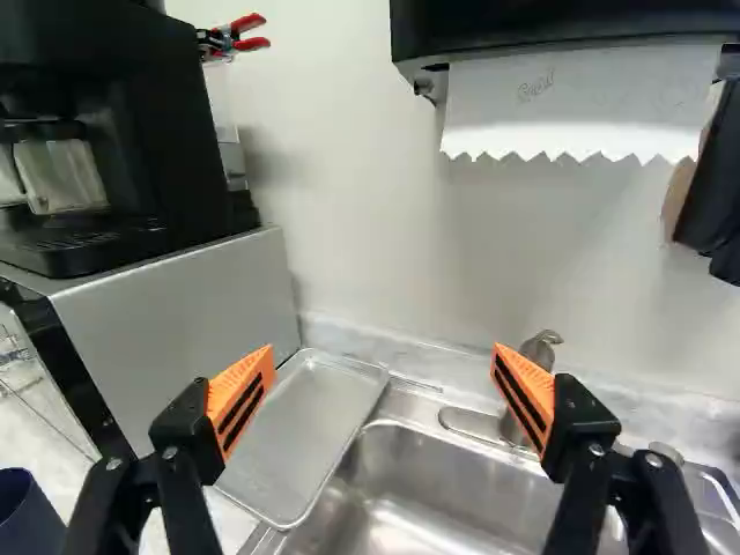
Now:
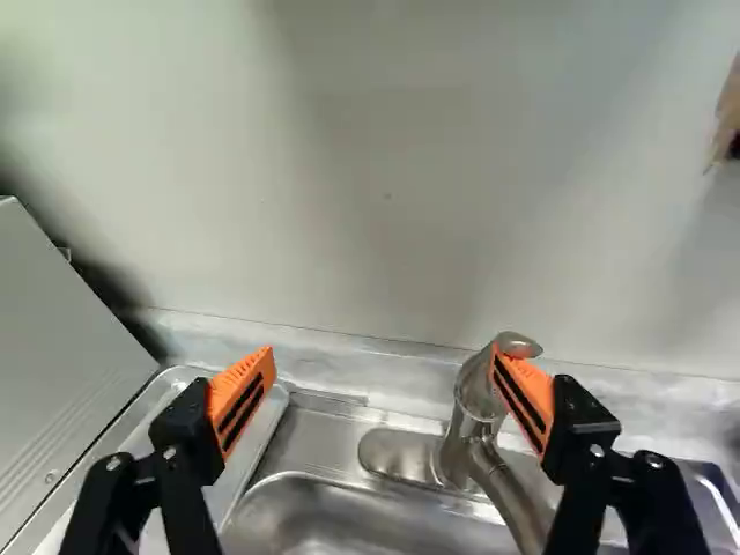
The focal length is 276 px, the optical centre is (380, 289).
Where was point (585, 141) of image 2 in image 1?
[591, 229]
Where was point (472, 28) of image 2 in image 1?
[535, 179]
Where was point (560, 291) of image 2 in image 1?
[585, 314]
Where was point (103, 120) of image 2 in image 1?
[336, 197]
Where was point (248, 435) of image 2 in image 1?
[360, 395]
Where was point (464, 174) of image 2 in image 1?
[526, 239]
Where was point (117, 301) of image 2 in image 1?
hidden
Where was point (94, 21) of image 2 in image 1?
[354, 156]
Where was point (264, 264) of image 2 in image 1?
[394, 282]
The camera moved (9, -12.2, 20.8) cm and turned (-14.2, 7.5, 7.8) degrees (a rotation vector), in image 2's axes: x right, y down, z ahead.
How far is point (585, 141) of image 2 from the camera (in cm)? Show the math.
In image 1: (591, 229)
Lens distortion: small
With the camera's turn undone = (591, 229) rotated by (14.2, -7.5, -7.8) degrees = (541, 134)
Parallax in x = 541 - 585 = -44 px
Pixels from centre = 541 - 380 = 161 px
Depth = (focal length * move right - pixels from centre * move ahead) / parallax = (276 * 9 - 161 * 20.8) / (-44) = (2484 - 3348.8) / (-44) = -864.8 / (-44) = 19.7 cm
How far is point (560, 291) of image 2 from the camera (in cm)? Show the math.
In image 1: (585, 314)
Lens distortion: small
With the camera's turn undone = (585, 314) rotated by (14.2, -7.5, -7.8) degrees = (534, 222)
Parallax in y = 222 - 291 = -69 px
Pixels from centre = 222 - 289 = -67 px
Depth = (focal length * move down - pixels from centre * move ahead) / parallax = (276 * (-12.2) - (-67) * 20.8) / (-69) = (-3367.2 - (-1393.6)) / (-69) = -1973.6 / (-69) = 28.6 cm
